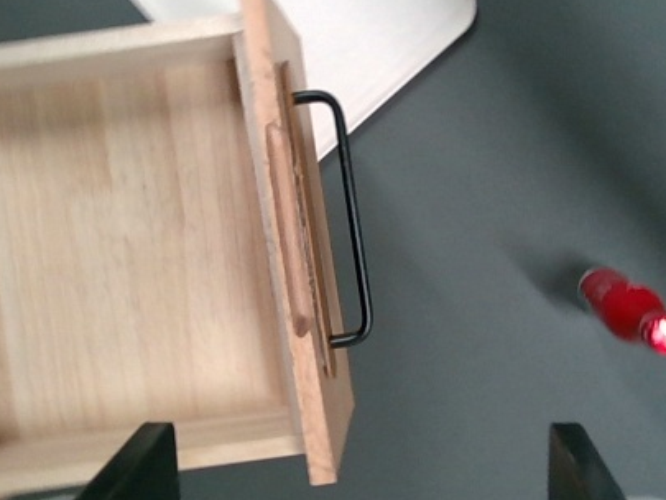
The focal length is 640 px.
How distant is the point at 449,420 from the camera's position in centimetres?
68.3

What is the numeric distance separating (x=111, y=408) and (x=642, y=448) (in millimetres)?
527

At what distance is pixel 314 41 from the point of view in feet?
2.160

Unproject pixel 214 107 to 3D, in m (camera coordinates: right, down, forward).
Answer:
(-0.086, -0.106, 0.474)

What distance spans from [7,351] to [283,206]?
0.871 feet

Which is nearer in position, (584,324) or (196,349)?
(196,349)

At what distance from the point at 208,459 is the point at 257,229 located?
162mm

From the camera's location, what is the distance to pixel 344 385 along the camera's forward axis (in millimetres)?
489

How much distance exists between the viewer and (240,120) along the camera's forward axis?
1.551 feet

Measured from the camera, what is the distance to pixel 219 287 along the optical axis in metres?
0.486

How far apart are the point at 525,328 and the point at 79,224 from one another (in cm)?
43.9

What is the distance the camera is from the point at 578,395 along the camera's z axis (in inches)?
25.97

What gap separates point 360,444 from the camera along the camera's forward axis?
2.299 ft

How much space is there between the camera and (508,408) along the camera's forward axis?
0.672 meters

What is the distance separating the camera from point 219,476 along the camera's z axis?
0.729 m

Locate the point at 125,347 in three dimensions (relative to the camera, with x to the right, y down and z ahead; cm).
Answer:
(-15.5, 7.3, 49.8)

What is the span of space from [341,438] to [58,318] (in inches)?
9.23

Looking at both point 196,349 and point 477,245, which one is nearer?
point 196,349

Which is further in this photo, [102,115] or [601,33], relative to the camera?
[601,33]

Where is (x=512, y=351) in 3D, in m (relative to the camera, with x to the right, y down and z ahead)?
(0.191, 0.108, 0.665)
